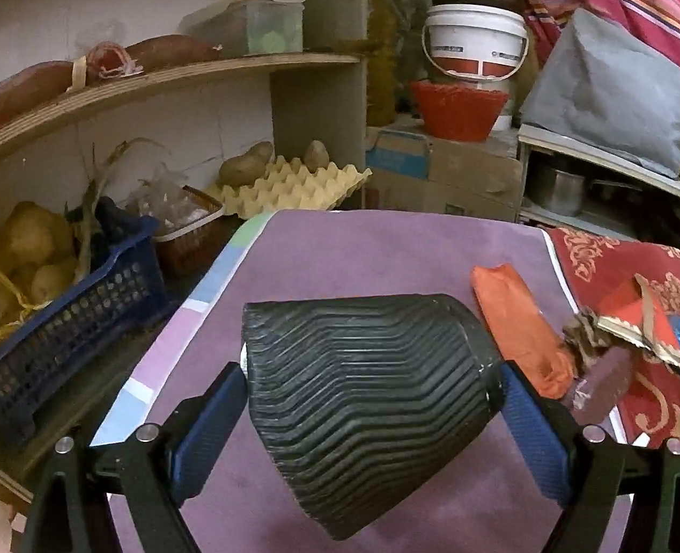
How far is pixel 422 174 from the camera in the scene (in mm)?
681

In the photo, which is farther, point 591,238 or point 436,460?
point 591,238

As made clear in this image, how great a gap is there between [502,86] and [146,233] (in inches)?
35.48

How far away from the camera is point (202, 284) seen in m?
0.320

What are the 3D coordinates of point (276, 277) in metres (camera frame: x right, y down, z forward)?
(-0.062, 0.001, 0.319)

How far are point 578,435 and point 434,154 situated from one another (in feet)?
2.209

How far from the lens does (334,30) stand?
0.569 metres

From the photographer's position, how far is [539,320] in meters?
0.241

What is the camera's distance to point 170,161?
0.576m

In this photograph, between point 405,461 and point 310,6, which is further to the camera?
point 310,6

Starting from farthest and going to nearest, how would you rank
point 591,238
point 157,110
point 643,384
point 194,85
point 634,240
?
point 634,240, point 194,85, point 157,110, point 591,238, point 643,384

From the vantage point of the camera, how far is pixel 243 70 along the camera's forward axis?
1.404 feet

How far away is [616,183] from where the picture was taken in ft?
2.143

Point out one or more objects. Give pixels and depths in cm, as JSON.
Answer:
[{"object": "black ribbed bin", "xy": [364, 364], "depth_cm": 9.4}, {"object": "egg tray", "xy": [289, 187], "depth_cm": 64.3}, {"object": "purple mat", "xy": [348, 252], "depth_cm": 34.5}, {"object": "orange wrapper", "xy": [520, 332], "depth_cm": 23.2}]

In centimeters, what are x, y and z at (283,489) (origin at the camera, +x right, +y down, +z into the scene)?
(-3.4, 11.9, 15.7)

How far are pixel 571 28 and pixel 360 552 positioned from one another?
102.5cm

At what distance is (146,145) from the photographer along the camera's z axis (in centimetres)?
51.0

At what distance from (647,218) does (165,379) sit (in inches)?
41.98
